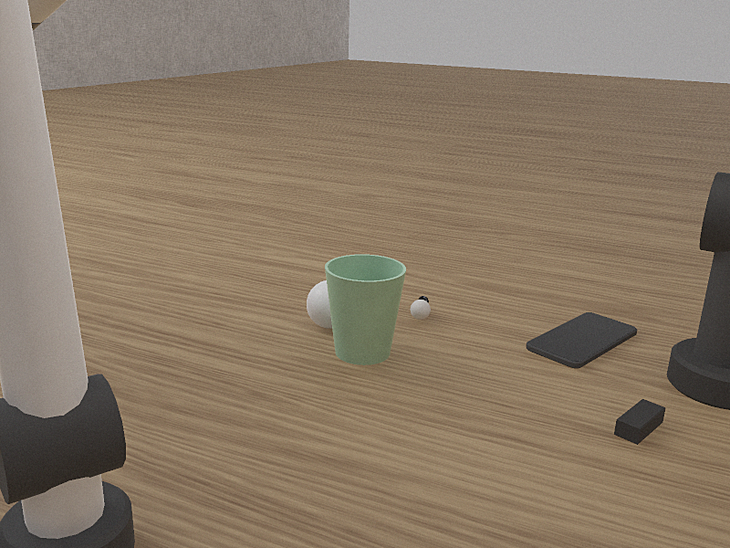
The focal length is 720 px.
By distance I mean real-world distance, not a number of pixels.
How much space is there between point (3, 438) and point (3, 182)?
146 millimetres

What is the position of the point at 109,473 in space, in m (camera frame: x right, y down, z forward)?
(-0.203, 0.159, 0.574)

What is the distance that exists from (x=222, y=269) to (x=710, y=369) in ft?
2.091

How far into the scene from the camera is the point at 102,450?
442 millimetres

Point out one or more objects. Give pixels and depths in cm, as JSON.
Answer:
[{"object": "cup", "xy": [364, 305], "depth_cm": 73.0}, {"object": "bulb", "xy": [421, 308], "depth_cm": 86.7}, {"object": "block", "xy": [639, 421], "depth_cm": 64.0}, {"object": "phone", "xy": [581, 340], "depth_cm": 82.0}]

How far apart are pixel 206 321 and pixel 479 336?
1.060 feet

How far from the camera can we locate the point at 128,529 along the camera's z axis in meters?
0.476

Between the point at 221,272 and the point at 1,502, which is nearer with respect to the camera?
the point at 1,502

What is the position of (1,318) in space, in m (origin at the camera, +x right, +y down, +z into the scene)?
(-0.210, 0.026, 0.415)

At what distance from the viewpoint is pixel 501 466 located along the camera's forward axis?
0.600 metres

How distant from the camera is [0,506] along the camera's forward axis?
1.747 feet

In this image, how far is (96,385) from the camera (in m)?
0.454

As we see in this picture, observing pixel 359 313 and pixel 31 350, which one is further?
pixel 359 313

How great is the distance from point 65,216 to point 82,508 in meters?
0.906

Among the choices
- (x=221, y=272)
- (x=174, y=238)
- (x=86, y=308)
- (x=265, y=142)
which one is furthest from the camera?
(x=265, y=142)

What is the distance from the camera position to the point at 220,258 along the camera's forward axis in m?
1.069

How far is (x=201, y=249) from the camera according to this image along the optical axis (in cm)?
110.6

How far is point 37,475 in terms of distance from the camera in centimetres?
42.3
